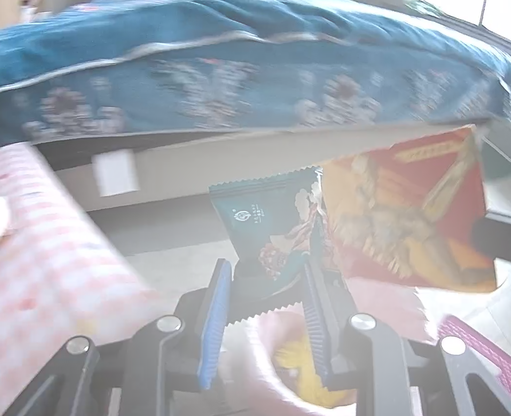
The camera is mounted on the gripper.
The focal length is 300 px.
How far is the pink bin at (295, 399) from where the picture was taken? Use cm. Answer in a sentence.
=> In camera coordinates, the pink bin at (295, 399) has a depth of 28.9 cm.
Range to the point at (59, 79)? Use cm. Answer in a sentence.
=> The distance from the camera to the point at (59, 79) is 43.4 cm.
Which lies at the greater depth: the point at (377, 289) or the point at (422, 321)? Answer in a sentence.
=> Given the point at (377, 289) and the point at (422, 321), the farther one from the lens is the point at (377, 289).
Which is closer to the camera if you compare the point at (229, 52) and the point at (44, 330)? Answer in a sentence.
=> Measured from the camera, the closer of the point at (229, 52) and the point at (44, 330) is the point at (44, 330).
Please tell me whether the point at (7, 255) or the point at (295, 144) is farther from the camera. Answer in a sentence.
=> Comparing the point at (295, 144) and the point at (7, 255), the more distant object is the point at (295, 144).
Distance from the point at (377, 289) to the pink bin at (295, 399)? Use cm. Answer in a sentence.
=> The real-world distance between the pink bin at (295, 399) and the point at (377, 289) is approximately 23.3 cm.
